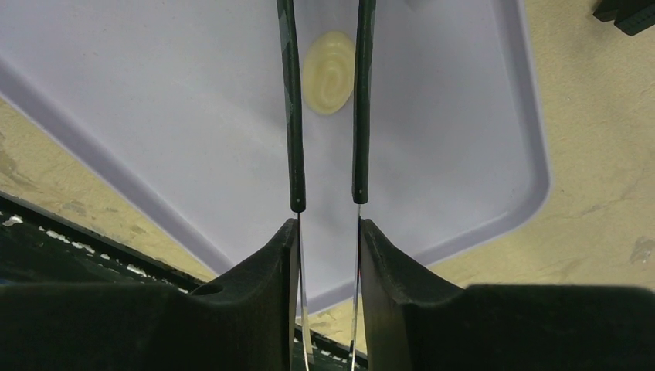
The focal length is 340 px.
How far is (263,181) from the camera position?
0.652 ft

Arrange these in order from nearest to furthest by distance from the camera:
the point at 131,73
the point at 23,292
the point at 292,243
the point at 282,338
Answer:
the point at 23,292, the point at 282,338, the point at 292,243, the point at 131,73

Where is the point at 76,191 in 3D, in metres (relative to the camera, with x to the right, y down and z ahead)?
(-0.151, 0.000, 0.195)

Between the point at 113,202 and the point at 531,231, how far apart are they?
0.938 ft

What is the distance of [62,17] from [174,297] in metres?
0.168

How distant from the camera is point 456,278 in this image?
27.5cm

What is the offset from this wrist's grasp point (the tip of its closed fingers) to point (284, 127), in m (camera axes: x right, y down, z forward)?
(-0.025, -0.049, 0.030)

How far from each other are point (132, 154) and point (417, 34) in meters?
0.160

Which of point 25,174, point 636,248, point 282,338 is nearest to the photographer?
point 282,338

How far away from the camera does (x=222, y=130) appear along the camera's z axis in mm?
178

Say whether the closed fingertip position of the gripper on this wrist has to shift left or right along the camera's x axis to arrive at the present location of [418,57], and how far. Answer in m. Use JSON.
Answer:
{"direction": "right", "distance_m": 0.043}

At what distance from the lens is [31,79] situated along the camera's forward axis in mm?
155

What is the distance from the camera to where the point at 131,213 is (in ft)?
0.682

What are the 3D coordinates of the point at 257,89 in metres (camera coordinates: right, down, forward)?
(-0.038, -0.051, 0.167)

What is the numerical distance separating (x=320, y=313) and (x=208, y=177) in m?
0.158

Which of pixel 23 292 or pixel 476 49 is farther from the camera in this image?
pixel 476 49

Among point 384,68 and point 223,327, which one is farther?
point 384,68

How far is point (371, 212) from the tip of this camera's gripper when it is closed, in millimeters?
75

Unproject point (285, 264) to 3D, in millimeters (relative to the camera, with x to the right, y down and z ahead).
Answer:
(-14, 21, 94)

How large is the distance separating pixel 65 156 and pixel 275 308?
17.8 centimetres

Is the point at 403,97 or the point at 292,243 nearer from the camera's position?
the point at 292,243

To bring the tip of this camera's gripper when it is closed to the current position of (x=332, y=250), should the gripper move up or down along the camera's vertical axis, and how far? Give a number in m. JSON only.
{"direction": "down", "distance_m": 0.026}

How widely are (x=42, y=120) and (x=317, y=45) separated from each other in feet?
0.455

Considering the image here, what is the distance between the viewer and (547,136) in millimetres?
202

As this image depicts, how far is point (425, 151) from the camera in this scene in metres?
0.196

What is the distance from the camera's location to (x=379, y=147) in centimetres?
19.2

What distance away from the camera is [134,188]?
18.9cm
